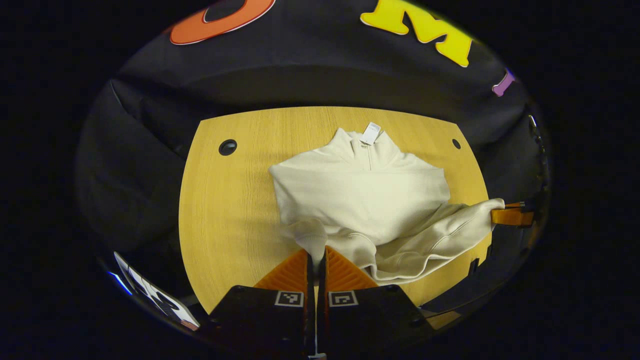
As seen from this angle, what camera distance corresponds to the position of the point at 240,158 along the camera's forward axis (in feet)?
1.163

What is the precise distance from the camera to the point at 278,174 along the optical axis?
0.309 metres

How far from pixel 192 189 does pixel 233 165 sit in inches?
5.47

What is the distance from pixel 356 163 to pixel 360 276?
267mm

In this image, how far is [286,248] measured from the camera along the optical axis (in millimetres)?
278

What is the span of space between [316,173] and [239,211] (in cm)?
18.8

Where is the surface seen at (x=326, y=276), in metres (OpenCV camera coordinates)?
(0.006, 0.072, 0.092)

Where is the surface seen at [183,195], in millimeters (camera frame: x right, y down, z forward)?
(-361, 36, 311)

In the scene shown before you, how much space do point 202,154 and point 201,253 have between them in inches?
11.80

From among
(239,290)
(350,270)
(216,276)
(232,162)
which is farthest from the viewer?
(232,162)

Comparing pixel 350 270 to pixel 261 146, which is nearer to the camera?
pixel 350 270

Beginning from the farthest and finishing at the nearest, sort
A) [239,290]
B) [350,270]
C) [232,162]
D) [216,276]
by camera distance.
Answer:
[232,162], [216,276], [350,270], [239,290]

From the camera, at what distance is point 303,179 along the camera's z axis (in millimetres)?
305

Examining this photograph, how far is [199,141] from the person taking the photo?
1.228 ft

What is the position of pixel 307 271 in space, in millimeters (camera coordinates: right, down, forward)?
(-8, 73, 100)

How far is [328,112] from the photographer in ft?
1.348

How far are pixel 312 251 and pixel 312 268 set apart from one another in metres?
0.020

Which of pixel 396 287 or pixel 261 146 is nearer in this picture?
pixel 396 287

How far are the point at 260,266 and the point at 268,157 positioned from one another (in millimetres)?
273

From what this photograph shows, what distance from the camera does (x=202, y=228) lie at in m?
0.284

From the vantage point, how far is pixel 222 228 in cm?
28.8

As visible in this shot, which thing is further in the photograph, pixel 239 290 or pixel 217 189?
pixel 217 189

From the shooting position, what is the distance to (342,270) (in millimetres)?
101
